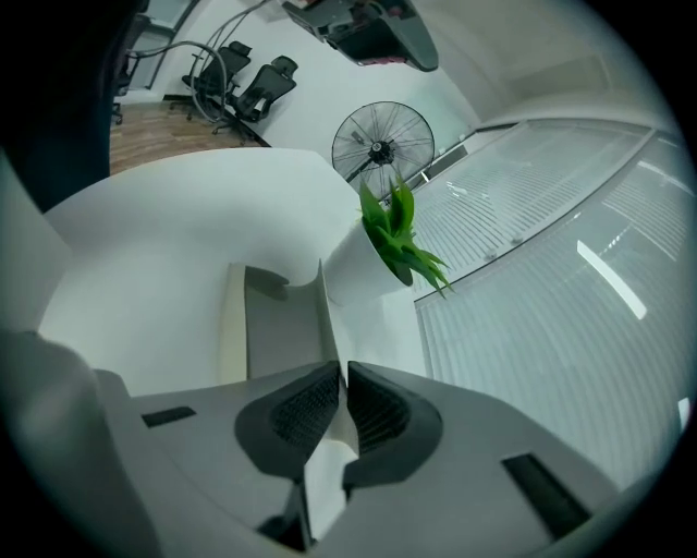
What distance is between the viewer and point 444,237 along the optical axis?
614mm

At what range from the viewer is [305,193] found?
1.115 ft

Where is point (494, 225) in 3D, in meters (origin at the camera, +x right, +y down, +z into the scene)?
(0.510, -0.183, 0.447)

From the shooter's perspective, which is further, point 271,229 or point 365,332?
point 365,332

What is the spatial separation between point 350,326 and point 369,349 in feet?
0.163

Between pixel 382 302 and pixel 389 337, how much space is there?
0.077 metres

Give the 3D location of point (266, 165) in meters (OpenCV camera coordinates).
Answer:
(-0.171, -0.234, 0.282)

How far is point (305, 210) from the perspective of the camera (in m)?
0.307

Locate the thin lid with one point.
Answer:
(293, 328)

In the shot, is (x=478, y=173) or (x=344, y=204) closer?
(x=344, y=204)

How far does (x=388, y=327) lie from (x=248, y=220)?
0.300 metres

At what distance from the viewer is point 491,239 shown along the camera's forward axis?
427mm

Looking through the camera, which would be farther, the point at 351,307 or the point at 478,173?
the point at 478,173

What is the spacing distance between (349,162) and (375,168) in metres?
0.218

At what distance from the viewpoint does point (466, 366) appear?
28.2cm

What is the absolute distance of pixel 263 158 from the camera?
28.2cm

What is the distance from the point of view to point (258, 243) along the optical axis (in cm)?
19.2

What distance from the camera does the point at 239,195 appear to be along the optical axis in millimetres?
198
